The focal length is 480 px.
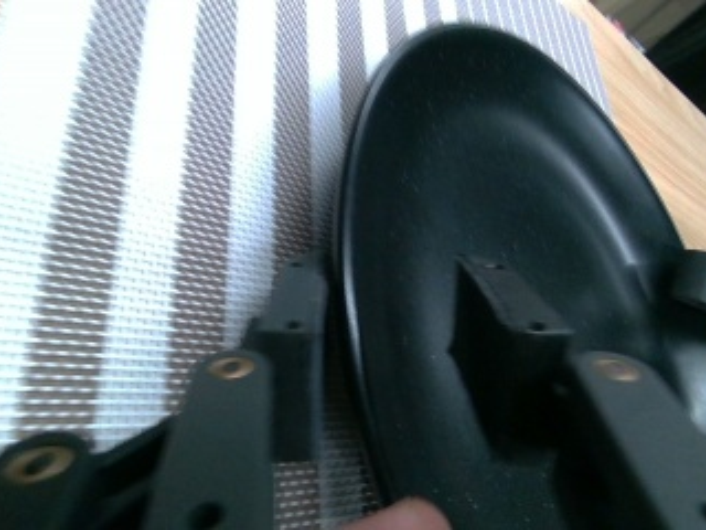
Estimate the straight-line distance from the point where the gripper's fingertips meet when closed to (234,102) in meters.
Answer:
0.06

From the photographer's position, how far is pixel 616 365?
70 mm

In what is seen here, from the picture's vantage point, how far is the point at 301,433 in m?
0.07

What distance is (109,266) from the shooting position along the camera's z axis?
0.09 metres

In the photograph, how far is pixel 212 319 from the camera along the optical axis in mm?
100

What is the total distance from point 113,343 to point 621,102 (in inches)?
13.69

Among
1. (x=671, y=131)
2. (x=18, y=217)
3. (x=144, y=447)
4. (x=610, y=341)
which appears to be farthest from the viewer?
(x=671, y=131)

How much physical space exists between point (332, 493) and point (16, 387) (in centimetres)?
5.7

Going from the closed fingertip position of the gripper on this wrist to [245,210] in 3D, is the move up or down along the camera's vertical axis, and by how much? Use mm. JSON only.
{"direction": "up", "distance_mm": 20}

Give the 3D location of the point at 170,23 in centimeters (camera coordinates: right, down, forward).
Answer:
(-4.5, -5.9, 11.6)

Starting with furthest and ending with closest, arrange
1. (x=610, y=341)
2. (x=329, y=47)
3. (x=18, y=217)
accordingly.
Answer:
(x=610, y=341), (x=329, y=47), (x=18, y=217)

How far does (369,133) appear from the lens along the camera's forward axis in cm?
10.1

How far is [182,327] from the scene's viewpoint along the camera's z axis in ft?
0.31

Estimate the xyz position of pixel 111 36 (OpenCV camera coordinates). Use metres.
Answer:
(-0.054, -0.051, 0.105)

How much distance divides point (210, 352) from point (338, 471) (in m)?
0.04

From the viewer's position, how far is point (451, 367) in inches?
4.72

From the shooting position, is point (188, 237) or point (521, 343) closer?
point (521, 343)

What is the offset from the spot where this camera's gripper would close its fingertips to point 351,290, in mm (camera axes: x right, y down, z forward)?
(-9, -3, -32)

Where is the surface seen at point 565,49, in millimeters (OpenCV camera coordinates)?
(127, -129, 285)

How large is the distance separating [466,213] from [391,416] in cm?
8.8

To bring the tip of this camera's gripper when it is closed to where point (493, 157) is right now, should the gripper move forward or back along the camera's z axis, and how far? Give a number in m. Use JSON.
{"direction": "forward", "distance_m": 0.062}

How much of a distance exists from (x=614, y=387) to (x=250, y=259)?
0.251ft

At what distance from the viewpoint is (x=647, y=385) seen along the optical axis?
6.5 centimetres

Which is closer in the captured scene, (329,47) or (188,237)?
(188,237)

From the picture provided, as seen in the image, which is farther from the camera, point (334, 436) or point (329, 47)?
point (329, 47)

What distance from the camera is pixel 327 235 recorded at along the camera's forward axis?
118 millimetres
